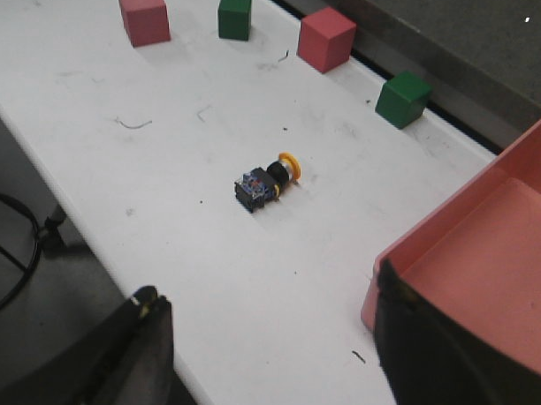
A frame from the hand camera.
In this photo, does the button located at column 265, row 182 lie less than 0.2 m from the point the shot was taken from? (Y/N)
N
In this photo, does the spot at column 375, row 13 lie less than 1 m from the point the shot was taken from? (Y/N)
Y
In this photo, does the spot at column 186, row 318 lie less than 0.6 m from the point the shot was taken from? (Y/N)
Y
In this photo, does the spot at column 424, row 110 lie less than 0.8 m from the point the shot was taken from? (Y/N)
Y
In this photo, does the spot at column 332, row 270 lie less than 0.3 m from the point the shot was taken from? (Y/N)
N
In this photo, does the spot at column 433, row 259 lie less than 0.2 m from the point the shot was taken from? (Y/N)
N
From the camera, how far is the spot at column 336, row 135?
Around 0.593 m
